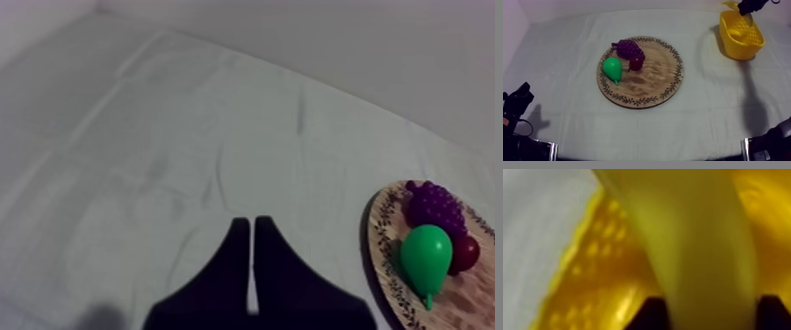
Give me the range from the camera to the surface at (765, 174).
27.3 centimetres.
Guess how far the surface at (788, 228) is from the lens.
Roughly 28.7 centimetres from the viewpoint.
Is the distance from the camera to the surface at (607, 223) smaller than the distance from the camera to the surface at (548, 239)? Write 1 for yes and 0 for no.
1
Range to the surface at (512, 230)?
That's 30.1 centimetres.
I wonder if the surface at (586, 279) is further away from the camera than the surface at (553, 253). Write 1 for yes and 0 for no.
0
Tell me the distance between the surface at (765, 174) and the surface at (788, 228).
Roughly 4.5 centimetres in a straight line.
